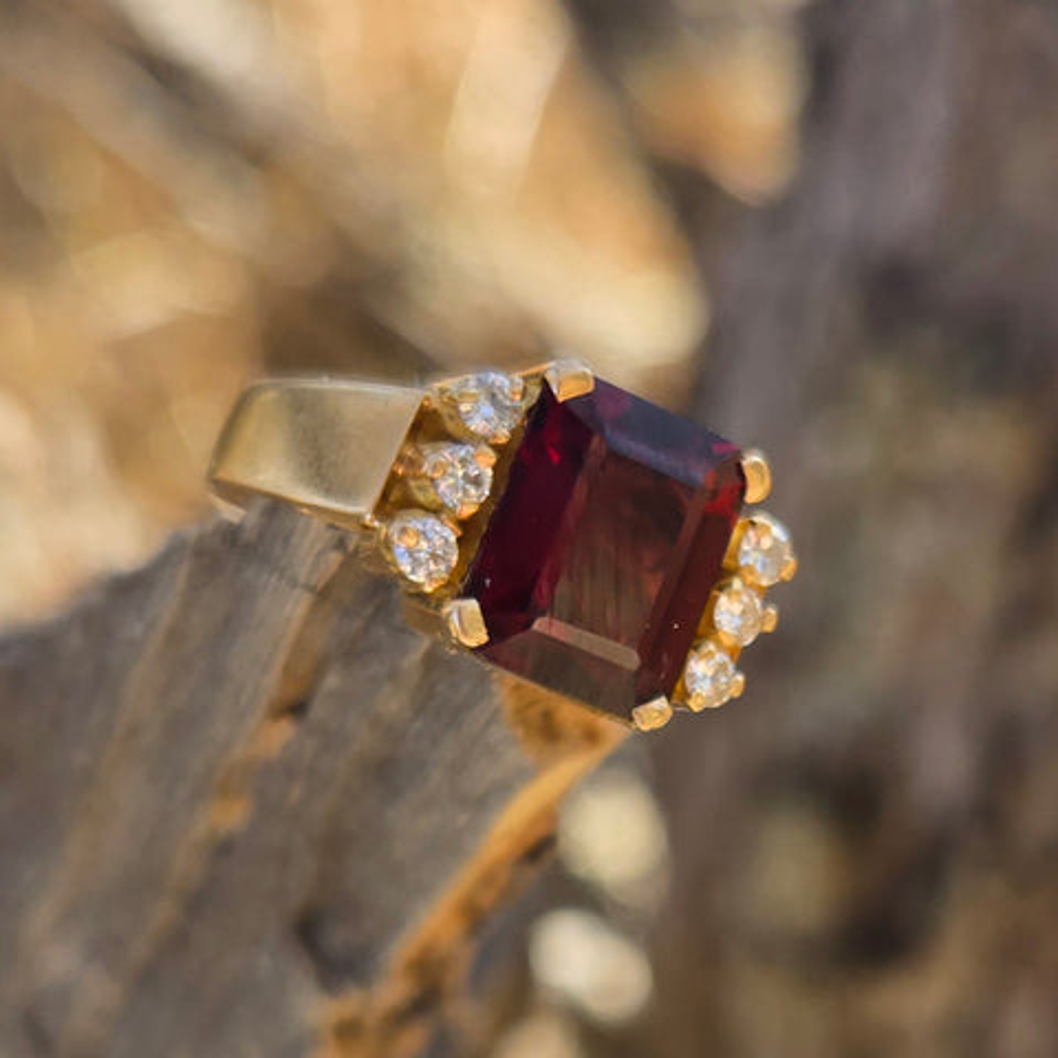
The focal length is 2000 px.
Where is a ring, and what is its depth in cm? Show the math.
Pixel: (536, 523)
Edges: (232, 413), (774, 616)
Apparent size = √((774 − 232)² + (616 − 413)²) = 579 px
True size ≈ 1.9 cm
Depth = focal length × true size / apparent size = 2000 × 1.9 / 579 = 6.6 cm
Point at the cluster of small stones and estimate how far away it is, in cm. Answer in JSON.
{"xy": [452, 474], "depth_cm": 6.5}
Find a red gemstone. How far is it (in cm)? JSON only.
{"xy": [607, 547], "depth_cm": 6.5}
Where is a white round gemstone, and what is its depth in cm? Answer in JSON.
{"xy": [422, 547], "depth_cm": 6.4}
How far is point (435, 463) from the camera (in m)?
0.065
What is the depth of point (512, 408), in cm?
6.6
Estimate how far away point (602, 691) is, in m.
0.065
